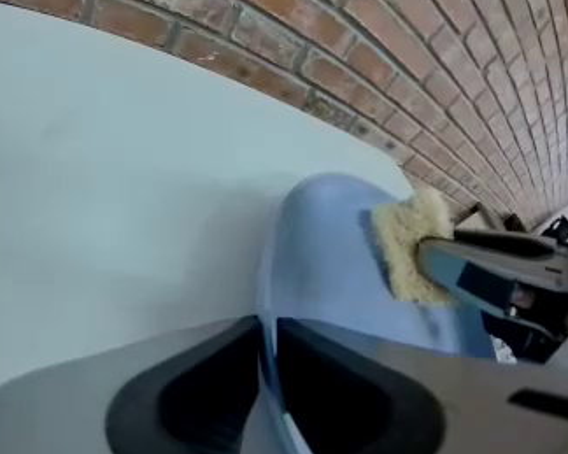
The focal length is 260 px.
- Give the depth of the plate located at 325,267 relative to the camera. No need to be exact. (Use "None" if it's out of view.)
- The depth is 18 centimeters.
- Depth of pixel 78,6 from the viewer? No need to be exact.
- Roughly 21 centimeters from the viewpoint.
